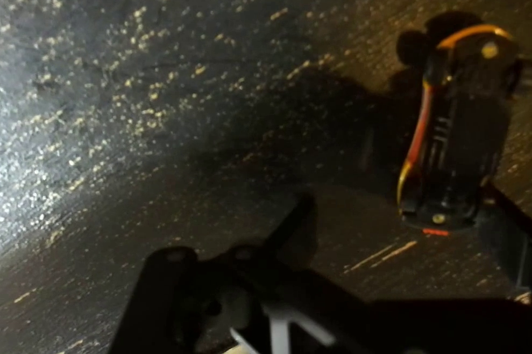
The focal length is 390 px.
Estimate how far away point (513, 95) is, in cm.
12.6
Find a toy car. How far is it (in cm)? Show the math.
Position in the image: (459, 134)
Endpoints: (438, 229), (488, 24)
Span in pixels = √((488 − 438)² + (229 − 24)²) = 211 px
Physical span ≈ 7.2 cm
Distance = focal length × physical span / span in pixels = 390 × 7.2 / 211 = 13.3 cm
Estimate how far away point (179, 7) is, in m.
0.115
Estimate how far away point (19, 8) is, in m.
0.110
